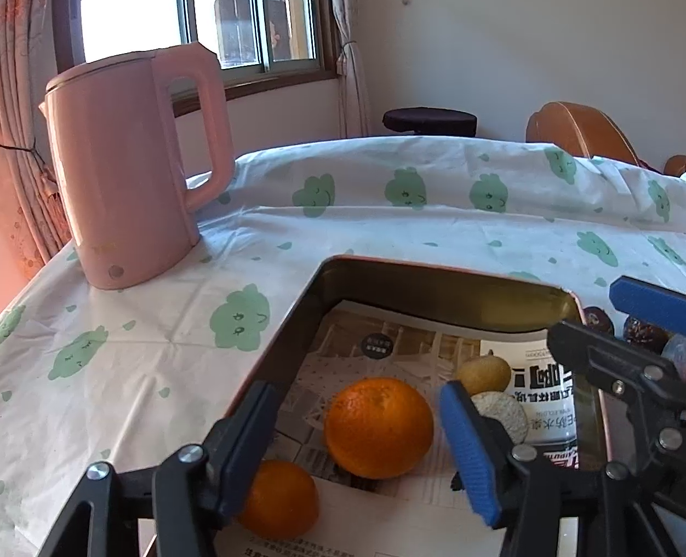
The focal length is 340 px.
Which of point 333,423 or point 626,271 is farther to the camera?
point 626,271

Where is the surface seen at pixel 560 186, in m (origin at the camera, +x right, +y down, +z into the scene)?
(0.257, -0.115, 0.328)

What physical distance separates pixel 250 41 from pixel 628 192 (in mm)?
1781

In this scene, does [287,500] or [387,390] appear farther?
[387,390]

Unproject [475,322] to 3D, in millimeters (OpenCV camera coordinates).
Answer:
(83, 27, 196)

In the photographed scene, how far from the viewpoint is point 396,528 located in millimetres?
110

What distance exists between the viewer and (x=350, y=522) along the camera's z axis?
115 mm

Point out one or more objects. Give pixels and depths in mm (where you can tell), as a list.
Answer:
- smaller orange [279,498]: 101 mm
- large orange [379,428]: 118 mm
- pale grey fruit [501,413]
- pink kettle [137,169]: 246 mm
- rectangular tin [438,271]: 182 mm

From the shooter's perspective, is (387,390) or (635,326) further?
(635,326)

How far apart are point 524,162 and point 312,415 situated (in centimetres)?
36.0

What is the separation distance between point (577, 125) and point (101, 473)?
5.113ft

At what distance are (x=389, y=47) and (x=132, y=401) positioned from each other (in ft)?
8.52

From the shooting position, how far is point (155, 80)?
0.22 metres

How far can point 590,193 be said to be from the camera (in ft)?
1.04

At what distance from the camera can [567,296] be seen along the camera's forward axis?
0.15 meters

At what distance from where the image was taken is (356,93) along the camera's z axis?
202.9cm

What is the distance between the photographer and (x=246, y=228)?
0.34 meters

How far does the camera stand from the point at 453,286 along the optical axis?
18.5 centimetres
